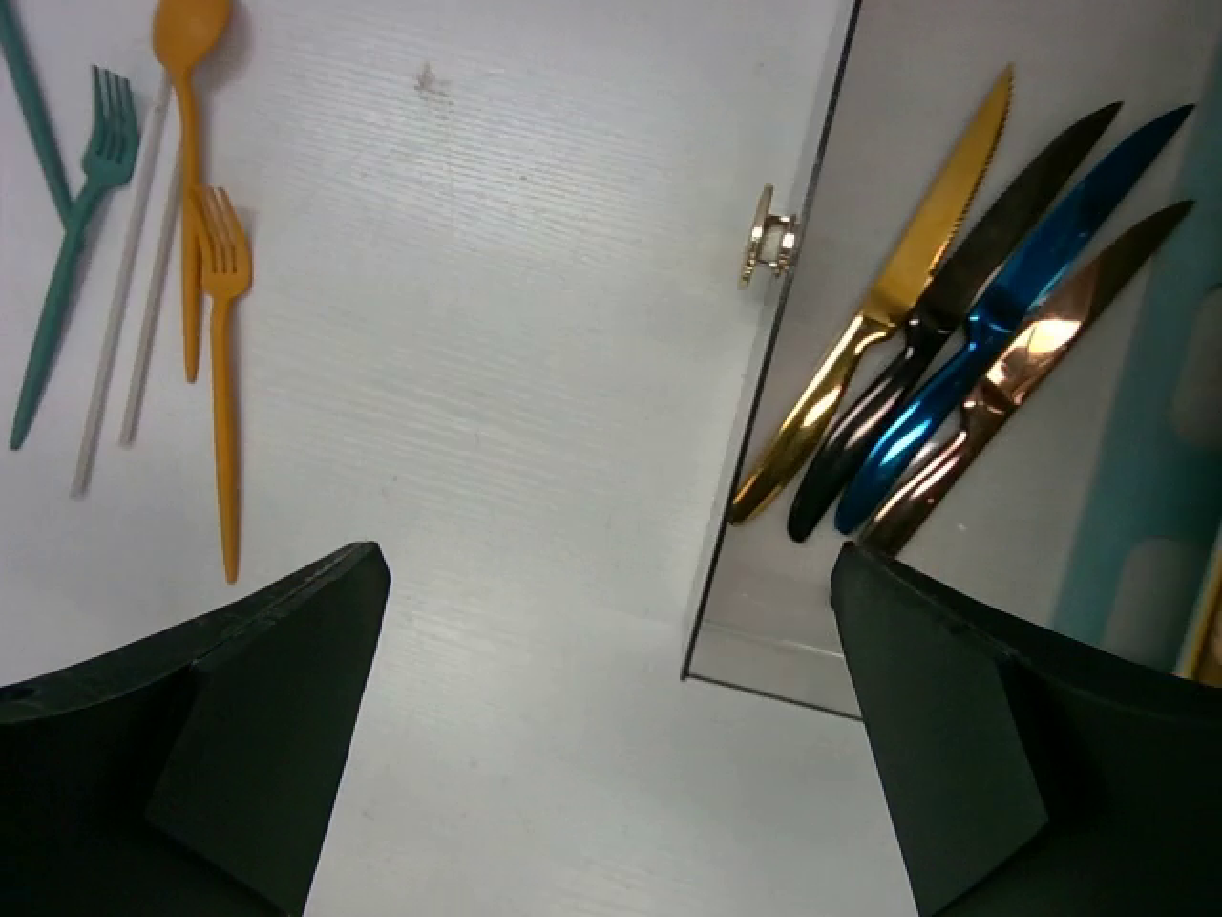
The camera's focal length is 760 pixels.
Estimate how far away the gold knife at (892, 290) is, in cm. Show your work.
Real size ≈ 19.8 cm
Endpoints: (751, 516), (1007, 109)
Size in the image = √((1007 - 751)² + (516 - 109)²) = 481 px
Depth = focal length × real size / size in the image = 760 × 19.8 / 481 = 31.3 cm
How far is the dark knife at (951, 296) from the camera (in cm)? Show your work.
Real size ≈ 20.1 cm
Endpoints: (789, 518), (1081, 119)
Size in the image = √((1081 - 789)² + (518 - 119)²) = 494 px
Depth = focal length × real size / size in the image = 760 × 20.1 / 494 = 30.9 cm
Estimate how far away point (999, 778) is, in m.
0.085
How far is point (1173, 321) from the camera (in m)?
0.306
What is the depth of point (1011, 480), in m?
0.319
